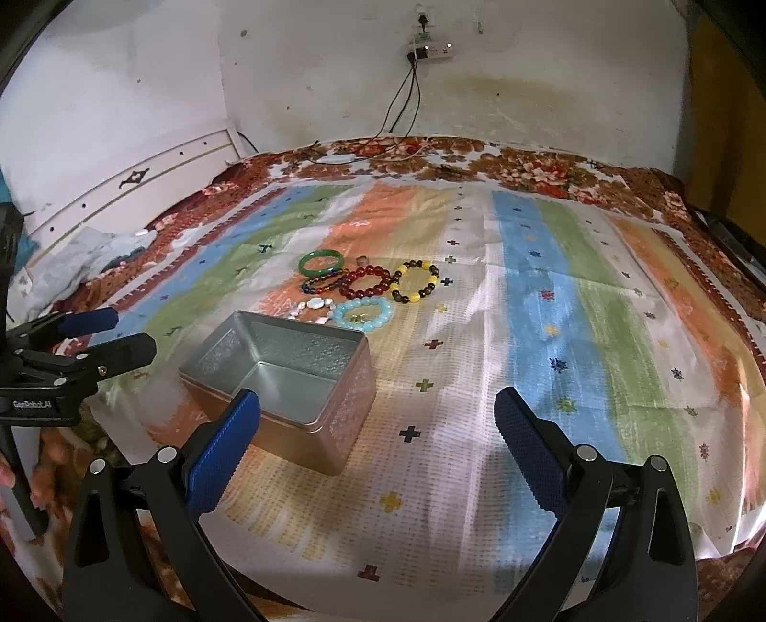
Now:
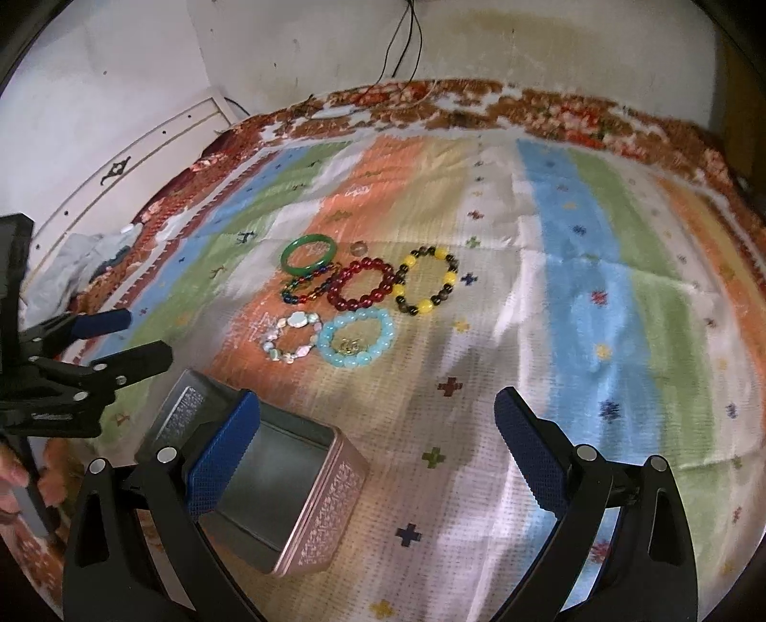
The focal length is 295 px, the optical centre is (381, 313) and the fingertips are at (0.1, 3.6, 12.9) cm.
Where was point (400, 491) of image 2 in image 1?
[401, 406]
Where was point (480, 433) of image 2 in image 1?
[458, 367]
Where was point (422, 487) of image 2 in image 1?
[417, 402]
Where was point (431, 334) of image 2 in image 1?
[419, 314]
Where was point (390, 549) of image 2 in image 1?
[395, 446]
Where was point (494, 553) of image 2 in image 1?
[479, 455]
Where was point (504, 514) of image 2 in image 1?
[483, 425]
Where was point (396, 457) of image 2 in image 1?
[396, 385]
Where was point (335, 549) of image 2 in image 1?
[347, 454]
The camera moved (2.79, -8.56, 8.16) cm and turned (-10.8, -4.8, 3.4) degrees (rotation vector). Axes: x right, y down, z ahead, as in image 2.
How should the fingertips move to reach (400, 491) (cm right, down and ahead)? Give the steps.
Same point in image 1: (401, 406)
Lens distortion: too large to triangulate
Depth ≈ 16.9 cm
Right of the camera ≈ 1.3 cm
Down from the camera ≈ 11.7 cm
Offset = (right, down, depth) − fingertips = (1.3, 11.7, 16.9) − (0.1, 3.6, 12.9) = (1.2, 8.1, 4.0) cm
Would closing now pinch that exact spot? no
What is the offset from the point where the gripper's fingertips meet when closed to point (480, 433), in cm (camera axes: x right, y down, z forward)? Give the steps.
Same point in image 1: (458, 367)
Lens distortion: too large to triangulate
Depth ≈ 18.2 cm
Right of the camera ≈ 6.8 cm
Down from the camera ≈ 8.2 cm
Offset = (right, down, depth) − fingertips = (6.8, 8.2, 18.2) − (0.1, 3.6, 12.9) = (6.7, 4.6, 5.3) cm
Would closing now pinch that exact spot? no
